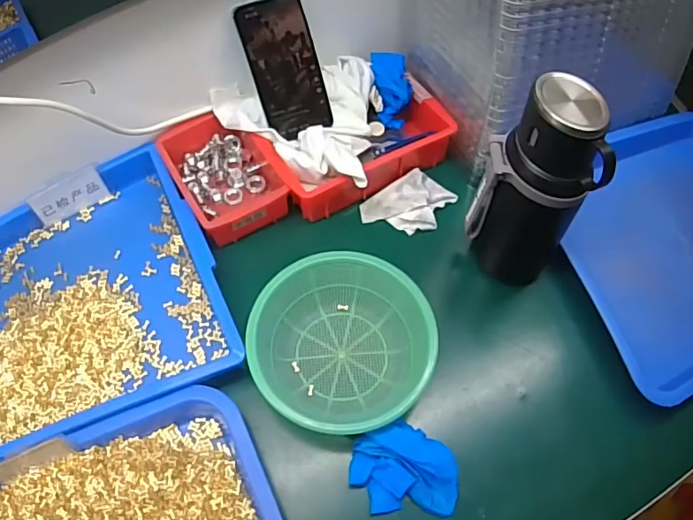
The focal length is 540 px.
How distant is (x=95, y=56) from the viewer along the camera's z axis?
0.481 metres

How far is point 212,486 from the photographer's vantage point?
42.9cm

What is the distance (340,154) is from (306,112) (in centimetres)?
6.7

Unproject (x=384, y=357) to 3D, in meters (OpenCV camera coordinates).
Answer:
(0.037, 0.090, 0.508)

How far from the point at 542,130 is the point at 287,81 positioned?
0.275m

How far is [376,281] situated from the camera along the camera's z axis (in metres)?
0.509

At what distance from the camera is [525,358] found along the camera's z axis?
0.517 m

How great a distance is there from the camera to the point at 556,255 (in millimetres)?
537

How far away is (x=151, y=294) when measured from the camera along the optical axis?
532 millimetres

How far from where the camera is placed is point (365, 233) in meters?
0.578

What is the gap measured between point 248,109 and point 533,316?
0.368m

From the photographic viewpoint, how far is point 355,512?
44.4 centimetres

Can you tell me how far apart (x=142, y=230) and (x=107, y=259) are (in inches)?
2.00

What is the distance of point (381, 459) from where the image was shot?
0.442 m

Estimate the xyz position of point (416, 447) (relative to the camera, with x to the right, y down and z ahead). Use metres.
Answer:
(0.066, 0.158, 0.452)

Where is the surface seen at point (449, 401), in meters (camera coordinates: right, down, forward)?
(0.101, 0.128, 0.496)
